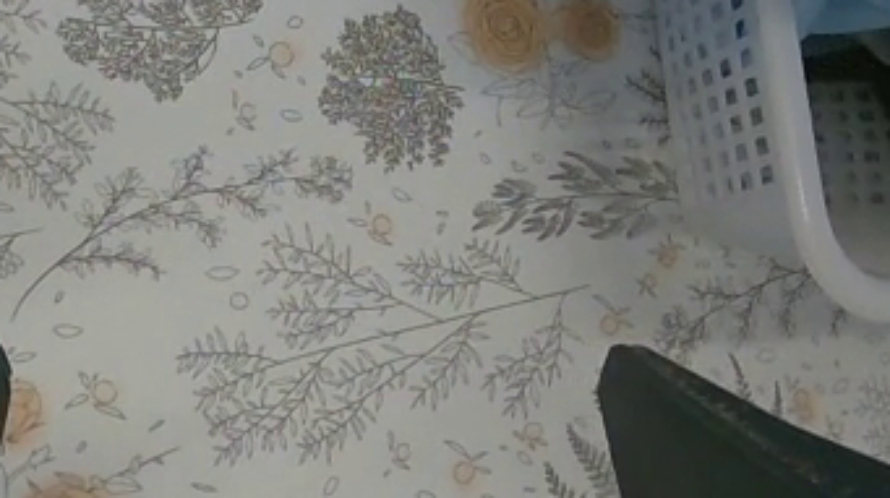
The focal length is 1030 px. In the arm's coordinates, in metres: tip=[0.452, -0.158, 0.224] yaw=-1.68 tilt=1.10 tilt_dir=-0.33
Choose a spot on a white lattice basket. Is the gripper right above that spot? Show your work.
White lattice basket: pixel (792, 168)
Where the gripper would land: (61, 397)
Offset right in the picture ≈ 0.204 m
Offset up in the picture ≈ 0.074 m
Picture right, in the arm's axes = (cos(yaw), sin(yaw)) = (cos(-1.68), sin(-1.68)) = (-0.109, -0.994)
Picture up, in the arm's axes = (-sin(yaw), cos(yaw)) = (0.994, -0.109)
Move = offset right × picture right + offset up × picture up = 0.204 × (-0.109, -0.994) + 0.074 × (0.994, -0.109) = (0.051, -0.211) m
Target = tip + move = (0.452, -0.158) + (0.051, -0.211) = (0.503, -0.369) m
Distance to move = √(0.051² + (-0.211)²) = 0.217 m
Lined up (within 0.02 m)? 0.217 ≥ 0.02, so no
